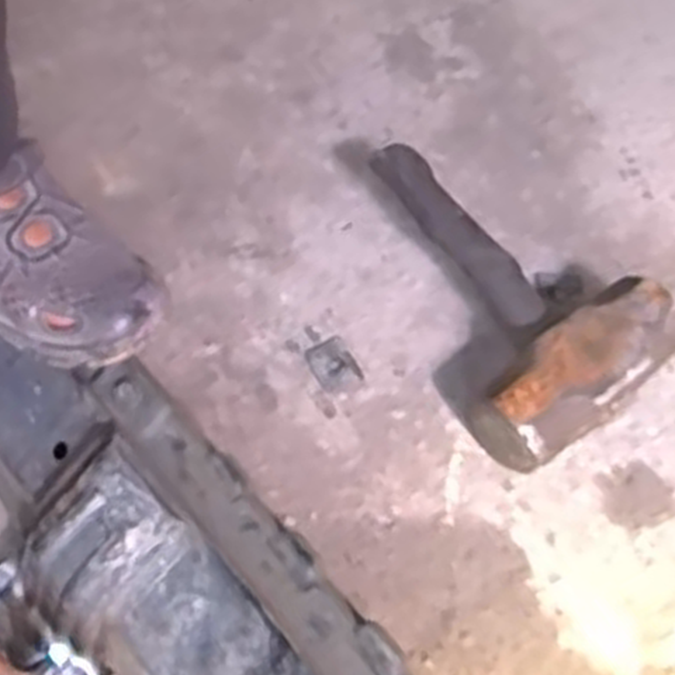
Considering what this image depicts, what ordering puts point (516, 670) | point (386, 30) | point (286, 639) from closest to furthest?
1. point (286, 639)
2. point (516, 670)
3. point (386, 30)

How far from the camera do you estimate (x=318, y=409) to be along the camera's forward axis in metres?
0.729

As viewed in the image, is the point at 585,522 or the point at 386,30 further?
the point at 386,30

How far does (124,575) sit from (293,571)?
92mm

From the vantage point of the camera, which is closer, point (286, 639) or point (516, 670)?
point (286, 639)

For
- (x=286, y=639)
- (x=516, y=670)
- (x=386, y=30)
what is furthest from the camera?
(x=386, y=30)

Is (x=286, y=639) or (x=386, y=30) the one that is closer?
(x=286, y=639)

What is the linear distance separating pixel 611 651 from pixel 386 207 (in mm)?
347

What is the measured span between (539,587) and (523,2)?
1.799ft

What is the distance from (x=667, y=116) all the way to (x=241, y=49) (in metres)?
0.374

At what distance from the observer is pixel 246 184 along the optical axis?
82.8cm

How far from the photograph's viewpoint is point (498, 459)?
711 mm

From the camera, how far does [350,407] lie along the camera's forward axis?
732 millimetres

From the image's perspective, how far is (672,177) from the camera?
858 mm

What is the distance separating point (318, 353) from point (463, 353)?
0.341 feet

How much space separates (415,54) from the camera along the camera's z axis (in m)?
0.920

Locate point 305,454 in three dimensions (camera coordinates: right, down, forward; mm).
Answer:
(-23, 77, 713)

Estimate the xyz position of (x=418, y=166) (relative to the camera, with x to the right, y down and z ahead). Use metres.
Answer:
(0.061, -0.131, 0.779)

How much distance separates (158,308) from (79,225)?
0.283ft

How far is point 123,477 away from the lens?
580 mm

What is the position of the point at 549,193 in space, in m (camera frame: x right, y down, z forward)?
(0.168, -0.118, 0.837)

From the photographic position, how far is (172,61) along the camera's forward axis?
89.9cm

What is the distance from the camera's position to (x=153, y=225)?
799mm
